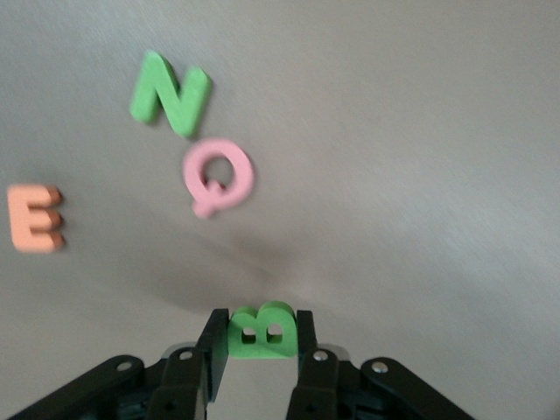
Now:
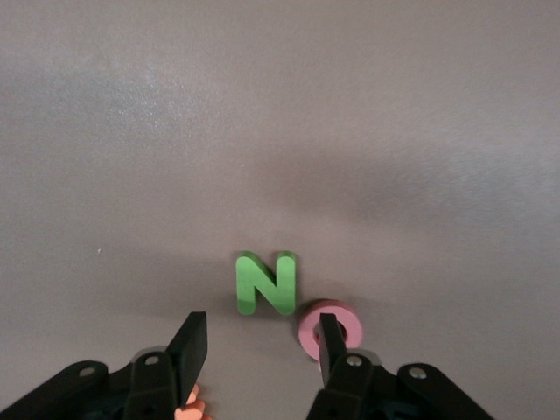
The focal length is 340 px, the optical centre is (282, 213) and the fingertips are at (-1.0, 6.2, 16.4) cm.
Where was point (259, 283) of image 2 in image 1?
[161, 87]
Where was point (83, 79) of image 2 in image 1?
out of view
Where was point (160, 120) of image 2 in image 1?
out of view
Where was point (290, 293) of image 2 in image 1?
[191, 113]
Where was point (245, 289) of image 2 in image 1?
[144, 86]
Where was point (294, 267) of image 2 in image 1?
[205, 88]
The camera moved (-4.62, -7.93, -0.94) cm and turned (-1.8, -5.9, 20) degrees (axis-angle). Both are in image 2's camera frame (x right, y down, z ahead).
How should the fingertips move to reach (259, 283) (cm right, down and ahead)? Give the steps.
Match in image 1: (161, 87)
Lens distortion: small
Without the rotation = (161, 87) rotated by (1.8, 5.9, -20) degrees = (161, 122)
Parallax in y = 122 - 283 = -161 px
Pixels from centre = 122 - 213 = -91 px
Depth = (focal length * move down - pixels from centre * move ahead) / parallax = (340 * (-7.93) - (-91) * (-0.94)) / (-161) = (-2696.2 - 85.54) / (-161) = -2781.74 / (-161) = 17.3 cm
Right of the camera = (x - centre x) * depth / focal length = (259 - 282) * 17.3 / 340 = -1.2 cm
Down from the camera = (y - centre y) * depth / focal length = (283 - 213) * 17.3 / 340 = 3.6 cm
From the fingertips = (right, down, depth) - fingertips = (-1.2, 3.6, 17.3) - (-1.0, 6.2, 16.4) = (-0.2, -2.6, 0.9) cm
Would the fingertips close on that exact spot? no
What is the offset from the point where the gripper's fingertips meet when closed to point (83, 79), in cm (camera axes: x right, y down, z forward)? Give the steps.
Match in image 1: out of view, so can't triangulate
Estimated depth: about 16.1 cm
Right of the camera = (x - centre x) * depth / focal length = (83 - 282) * 16.1 / 340 = -9.4 cm
Down from the camera = (y - centre y) * depth / focal length = (79 - 213) * 16.1 / 340 = -6.3 cm
From the fingertips = (right, down, depth) - fingertips = (-9.4, -6.3, 16.1) - (-1.0, 6.2, 16.4) = (-8.4, -12.5, -0.3) cm
Would the fingertips close on that exact spot? no
